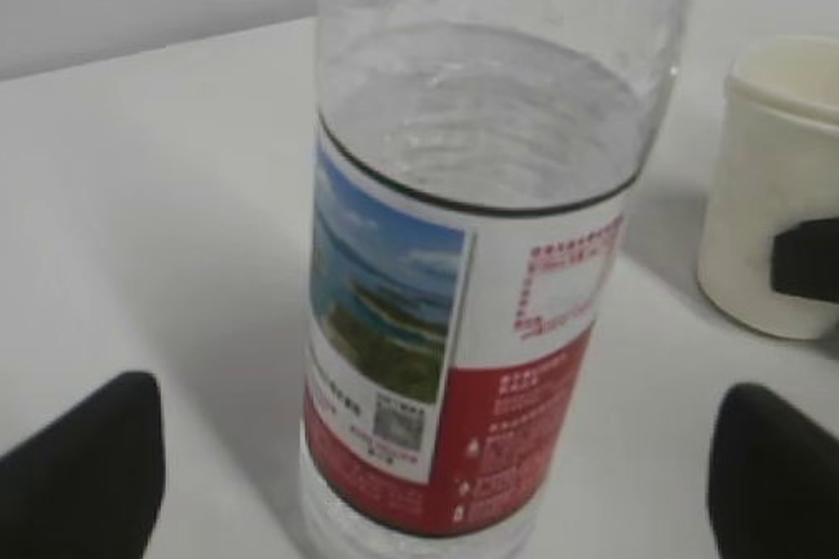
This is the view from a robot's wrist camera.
> If the end effector should aim straight at the bottle seen at 473,311, what in-plane move is needed? I need it in inches. Answer in a sentence.
Slide 0.2 inches right and 0.3 inches up.
> How far does the bottle seen at 473,311 lie from the point of view of this shot? I need it in inches. Tell me briefly.
5.3 inches.
